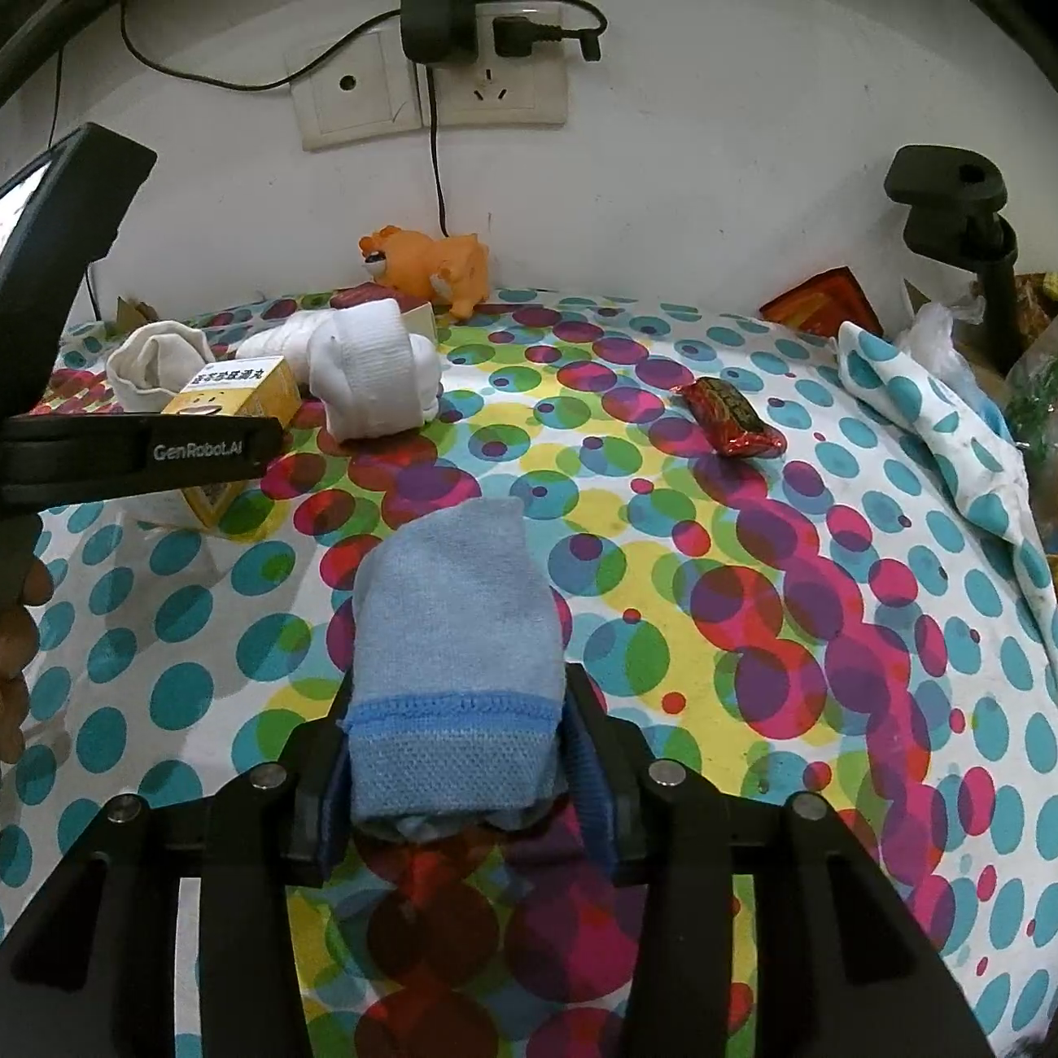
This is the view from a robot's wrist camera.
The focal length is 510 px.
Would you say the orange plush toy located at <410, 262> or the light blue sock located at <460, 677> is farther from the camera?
The orange plush toy
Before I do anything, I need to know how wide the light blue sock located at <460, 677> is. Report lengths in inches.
1.6 in
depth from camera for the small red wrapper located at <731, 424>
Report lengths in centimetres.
16.5 cm
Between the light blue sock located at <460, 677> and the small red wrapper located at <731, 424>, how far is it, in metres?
0.144 m
